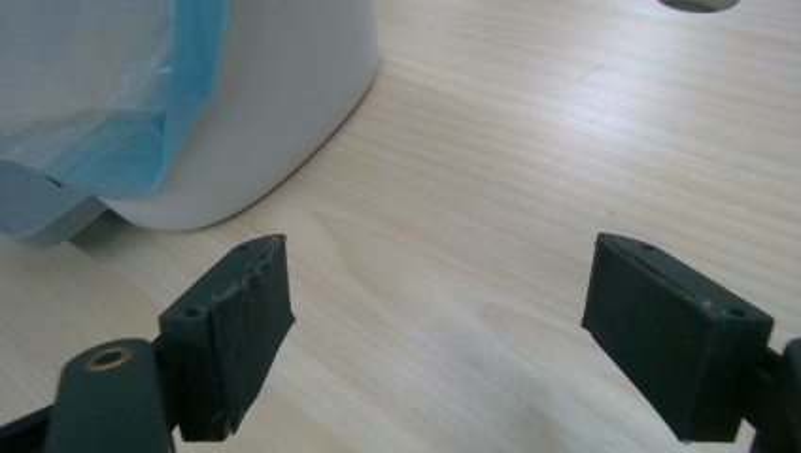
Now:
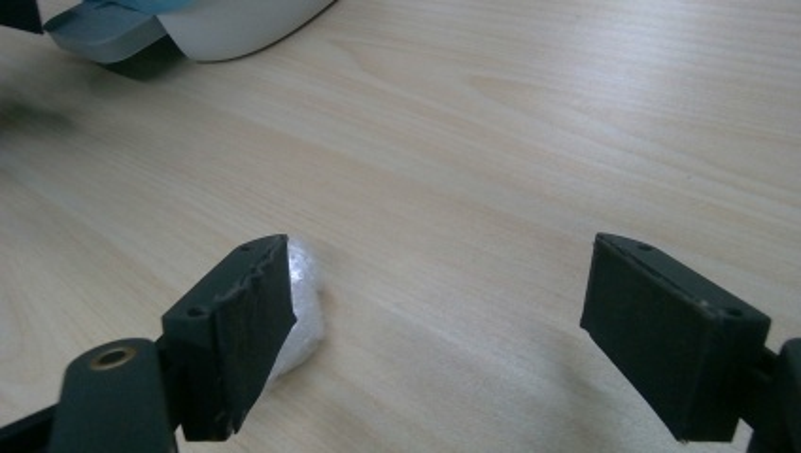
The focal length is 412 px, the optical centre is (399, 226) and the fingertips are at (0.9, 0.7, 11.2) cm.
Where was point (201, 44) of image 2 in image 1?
[153, 220]
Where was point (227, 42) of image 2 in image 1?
[181, 220]
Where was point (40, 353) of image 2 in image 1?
out of view
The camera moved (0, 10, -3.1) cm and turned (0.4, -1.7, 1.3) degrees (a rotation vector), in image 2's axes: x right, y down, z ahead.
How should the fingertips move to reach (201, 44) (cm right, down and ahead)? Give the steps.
Same point in image 1: (153, 220)
Lens distortion: small
Without the rotation = (153, 220) rotated by (-0.4, 1.7, -1.3) degrees = (169, 228)
Parallax in y = 228 - 44 = 184 px
Pixels from centre = 228 - 226 = 2 px
Depth = (focal length · move down - pixels from centre · move ahead) / parallax = (412 · 10 - 2 · (-3.1)) / 184 = (4120 - (-6.2)) / 184 = 4126.2 / 184 = 22.4 cm
Right of the camera ≈ -10.9 cm
Down from the camera ≈ -10.0 cm
From the fingertips = (right, down, depth) - fingertips = (-10.9, -10.0, 22.4) - (0.9, 0.7, 11.2) = (-11.8, -10.7, 11.2) cm
Is that point where the fingertips would close? no
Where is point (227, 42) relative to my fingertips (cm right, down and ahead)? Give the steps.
Same point in image 1: (181, 220)
Lens distortion: small
Without the rotation = (181, 220) rotated by (-0.4, 1.7, -1.3) degrees = (196, 228)
Parallax in y = 228 - 42 = 186 px
Pixels from centre = 228 - 226 = 2 px
Depth = (focal length · move down - pixels from centre · move ahead) / parallax = (412 · 10 - 2 · (-3.1)) / 186 = (4120 - (-6.2)) / 186 = 4126.2 / 186 = 22.2 cm
Right of the camera ≈ -9.4 cm
Down from the camera ≈ -10.0 cm
From the fingertips = (right, down, depth) - fingertips = (-9.4, -10.0, 22.2) - (0.9, 0.7, 11.2) = (-10.3, -10.7, 11.0) cm
Is that point where the fingertips would close? no
